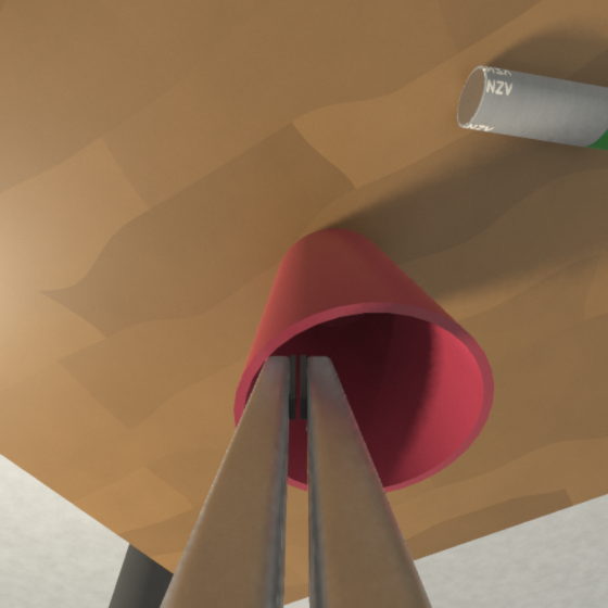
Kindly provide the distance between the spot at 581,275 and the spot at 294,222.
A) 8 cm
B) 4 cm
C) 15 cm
C
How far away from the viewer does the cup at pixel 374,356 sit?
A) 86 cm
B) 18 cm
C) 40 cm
B
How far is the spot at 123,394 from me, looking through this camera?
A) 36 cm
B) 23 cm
B
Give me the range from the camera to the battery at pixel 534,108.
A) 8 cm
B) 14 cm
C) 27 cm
B
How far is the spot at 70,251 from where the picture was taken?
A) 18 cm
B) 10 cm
A
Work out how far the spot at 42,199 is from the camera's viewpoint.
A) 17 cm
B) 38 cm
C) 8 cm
A
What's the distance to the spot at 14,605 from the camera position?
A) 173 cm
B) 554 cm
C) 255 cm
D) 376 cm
A
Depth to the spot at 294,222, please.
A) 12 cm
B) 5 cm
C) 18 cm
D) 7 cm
C
